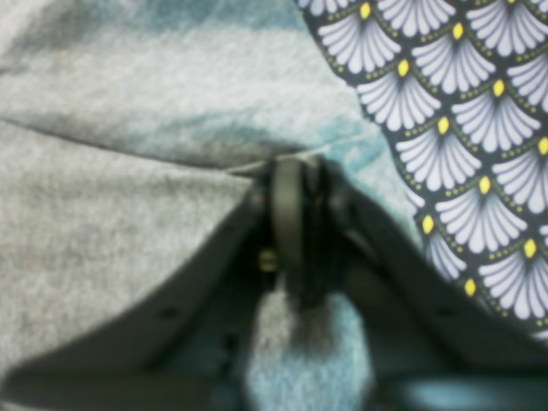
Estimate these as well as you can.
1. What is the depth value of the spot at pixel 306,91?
12.2 cm
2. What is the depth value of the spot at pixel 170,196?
12.4 cm
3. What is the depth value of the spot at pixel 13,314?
12.9 cm
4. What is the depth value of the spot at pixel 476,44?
12.0 cm
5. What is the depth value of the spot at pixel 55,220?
13.0 cm
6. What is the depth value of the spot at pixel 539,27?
11.7 cm
